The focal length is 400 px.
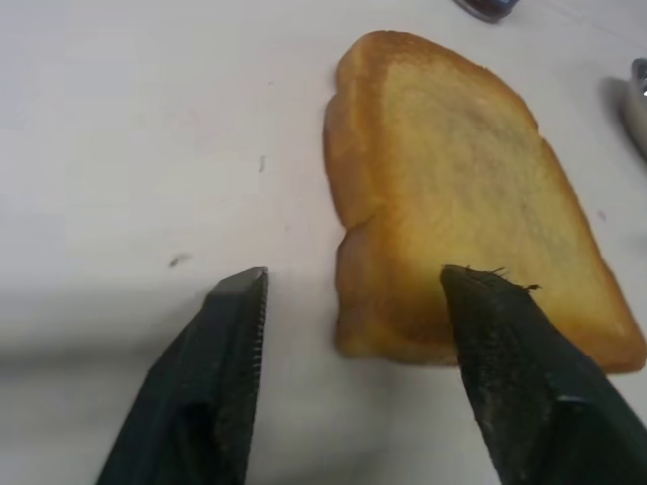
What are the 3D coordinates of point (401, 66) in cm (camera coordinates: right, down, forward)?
(2.9, -6.8, 15.1)

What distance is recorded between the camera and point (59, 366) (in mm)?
80

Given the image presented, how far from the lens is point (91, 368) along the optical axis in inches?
3.21

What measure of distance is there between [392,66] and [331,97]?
2.6cm

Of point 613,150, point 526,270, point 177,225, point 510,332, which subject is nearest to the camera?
point 510,332

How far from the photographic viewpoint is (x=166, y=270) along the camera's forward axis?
0.097 meters

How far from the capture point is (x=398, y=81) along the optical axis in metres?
0.145

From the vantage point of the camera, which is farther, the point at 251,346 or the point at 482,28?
the point at 482,28

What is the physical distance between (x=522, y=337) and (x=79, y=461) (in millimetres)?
84

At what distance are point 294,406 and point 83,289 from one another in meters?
0.055

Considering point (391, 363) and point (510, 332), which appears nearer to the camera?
point (510, 332)

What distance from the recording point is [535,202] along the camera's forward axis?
148 millimetres

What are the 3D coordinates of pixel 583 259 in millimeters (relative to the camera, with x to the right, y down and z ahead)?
(94, 5, 143)

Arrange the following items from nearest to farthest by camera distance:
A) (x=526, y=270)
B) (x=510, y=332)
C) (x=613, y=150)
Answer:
(x=510, y=332)
(x=526, y=270)
(x=613, y=150)

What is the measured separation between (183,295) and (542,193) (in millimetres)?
135

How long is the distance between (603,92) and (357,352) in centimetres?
32.0

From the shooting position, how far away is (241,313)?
8.0cm

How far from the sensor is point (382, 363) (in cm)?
11.1

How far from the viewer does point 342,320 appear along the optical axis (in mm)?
106

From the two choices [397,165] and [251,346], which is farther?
[397,165]

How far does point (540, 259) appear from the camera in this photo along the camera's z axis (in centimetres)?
13.1

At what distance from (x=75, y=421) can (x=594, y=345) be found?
0.145m

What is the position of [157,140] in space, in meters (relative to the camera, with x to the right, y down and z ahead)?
(-0.047, -0.029, 0.113)
